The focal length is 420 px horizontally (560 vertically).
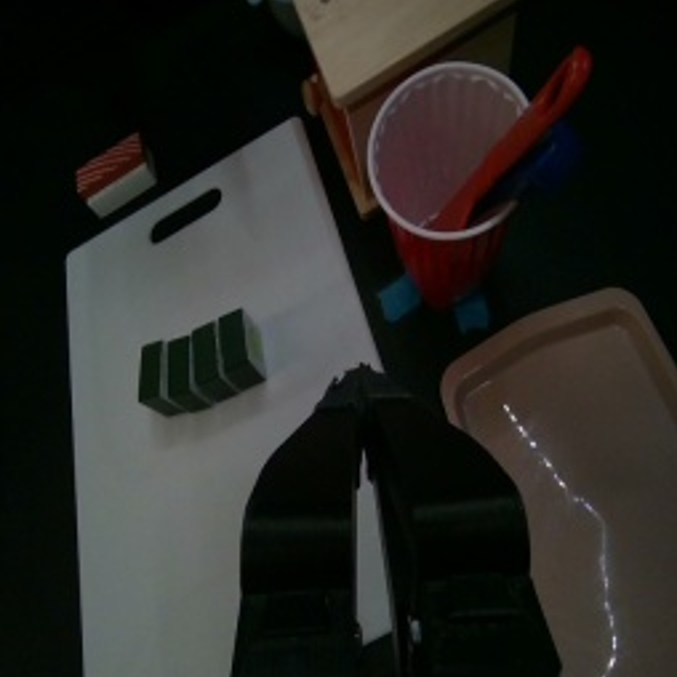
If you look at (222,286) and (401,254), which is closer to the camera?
(401,254)

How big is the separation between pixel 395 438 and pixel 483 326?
0.845 feet

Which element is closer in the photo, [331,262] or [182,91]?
[331,262]

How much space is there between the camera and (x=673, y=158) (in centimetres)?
34.4

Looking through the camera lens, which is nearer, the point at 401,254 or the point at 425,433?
the point at 425,433

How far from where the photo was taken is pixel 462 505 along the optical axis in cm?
7.2

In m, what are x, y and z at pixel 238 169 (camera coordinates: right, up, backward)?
(-0.106, 0.134, -0.442)

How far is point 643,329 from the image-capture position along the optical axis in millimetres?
296

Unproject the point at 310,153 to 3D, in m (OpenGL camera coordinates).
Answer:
(-0.028, 0.141, -0.424)

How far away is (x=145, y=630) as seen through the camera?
0.308 metres

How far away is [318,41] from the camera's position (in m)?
0.306

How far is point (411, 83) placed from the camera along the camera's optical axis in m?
0.282

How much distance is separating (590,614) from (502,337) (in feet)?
0.484

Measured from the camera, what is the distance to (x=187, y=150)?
1.545 ft

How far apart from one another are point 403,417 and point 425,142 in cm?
24.9

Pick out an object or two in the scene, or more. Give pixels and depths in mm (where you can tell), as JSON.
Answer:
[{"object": "red cup", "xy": [457, 158], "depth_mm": 317}, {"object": "small red-and-white box", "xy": [115, 174], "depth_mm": 441}, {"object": "clear tray", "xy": [571, 425]}]

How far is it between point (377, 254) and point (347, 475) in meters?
0.299

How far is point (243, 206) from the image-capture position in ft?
1.386
